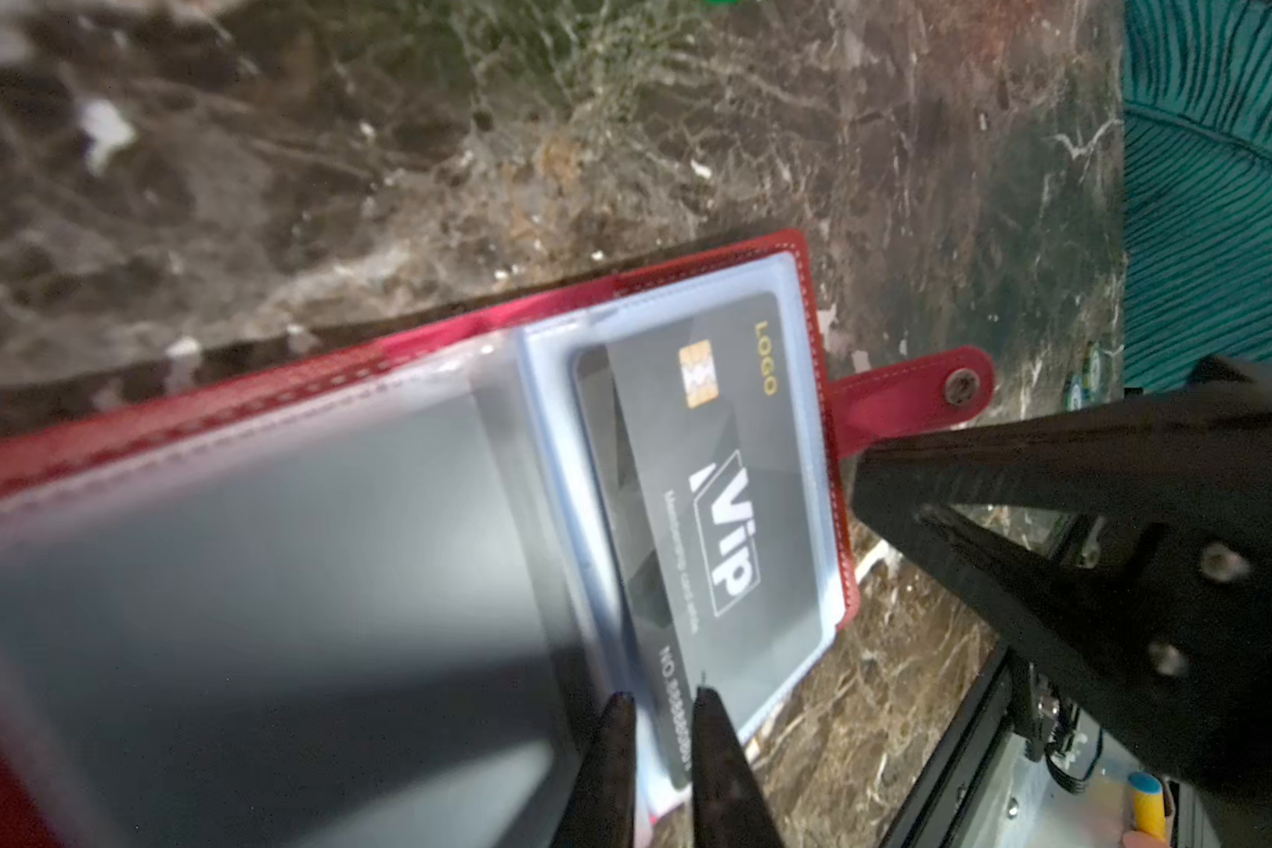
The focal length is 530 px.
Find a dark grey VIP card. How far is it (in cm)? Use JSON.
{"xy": [687, 409], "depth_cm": 10.3}
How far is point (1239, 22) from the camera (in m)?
0.412
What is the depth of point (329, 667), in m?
0.068
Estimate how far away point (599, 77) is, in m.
0.098
